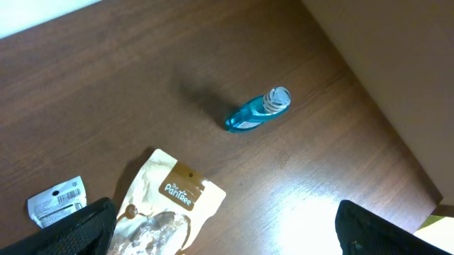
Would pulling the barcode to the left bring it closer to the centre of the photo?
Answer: no
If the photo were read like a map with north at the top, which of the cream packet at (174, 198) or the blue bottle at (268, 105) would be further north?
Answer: the blue bottle
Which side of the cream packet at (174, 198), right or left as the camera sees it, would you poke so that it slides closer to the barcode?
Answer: right
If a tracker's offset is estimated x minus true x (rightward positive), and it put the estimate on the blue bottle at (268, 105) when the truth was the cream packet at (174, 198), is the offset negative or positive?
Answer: positive
